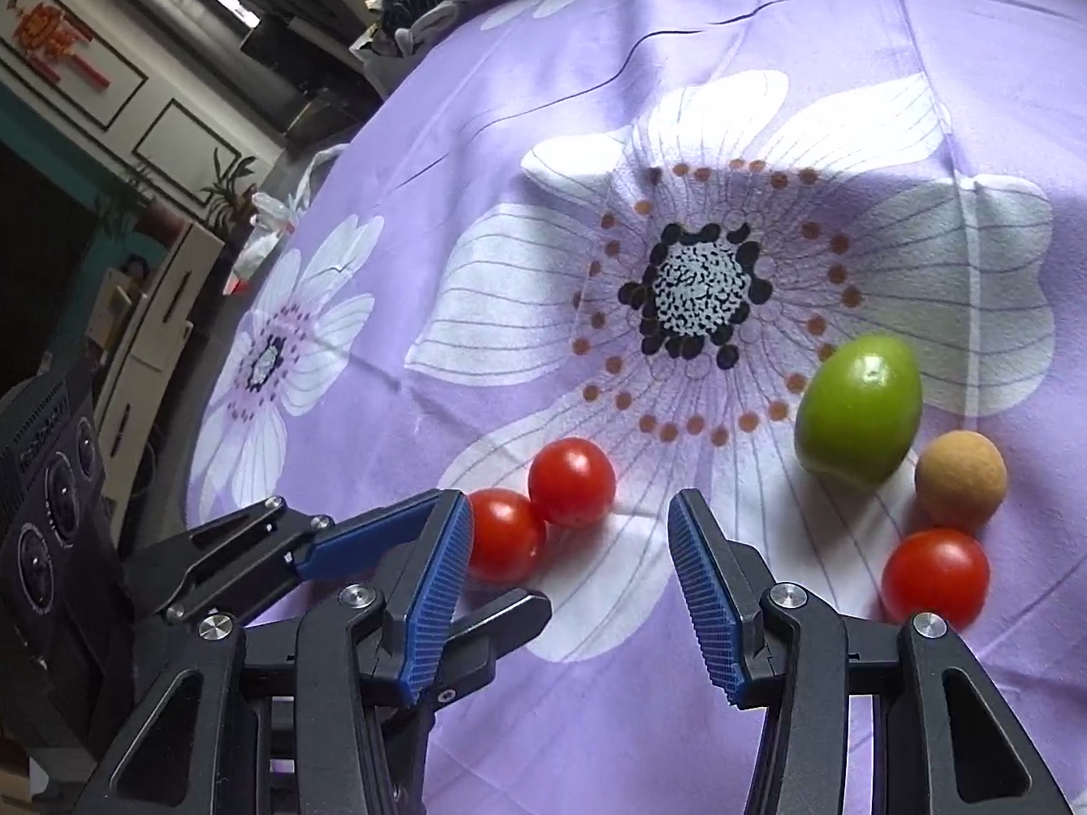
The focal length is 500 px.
(1) In three-dimensional space, how far apart are the green fruit at pixel (863, 403) and the red tomato at pixel (570, 476)? Report lengths in centimetres.
Solution: The distance is about 8.3 cm.
(2) Tell me how wide the red tomato at pixel (570, 476) is. Report lengths in centimetres.
Solution: Probably around 2.7 cm.
(3) Camera-wise, the red tomato at pixel (570, 476) or the green fruit at pixel (863, 403), which is closer?
Solution: It's the green fruit.
